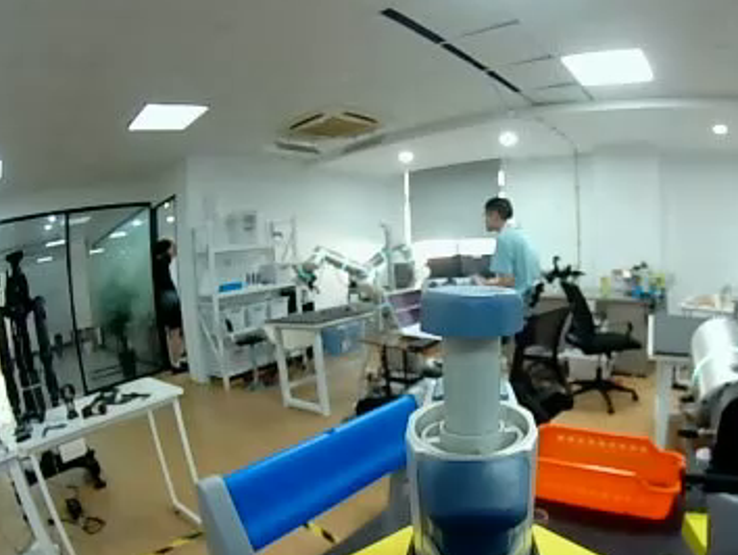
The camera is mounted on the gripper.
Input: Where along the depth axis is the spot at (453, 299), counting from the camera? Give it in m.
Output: It's 0.070 m away.
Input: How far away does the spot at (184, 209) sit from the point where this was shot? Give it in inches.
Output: It's about 189.3 in away.
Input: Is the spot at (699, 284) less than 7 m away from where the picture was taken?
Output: yes
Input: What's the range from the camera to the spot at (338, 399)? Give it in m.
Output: 3.792 m.
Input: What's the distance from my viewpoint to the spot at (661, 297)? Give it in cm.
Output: 380.2 cm.
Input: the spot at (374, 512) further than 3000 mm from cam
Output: no
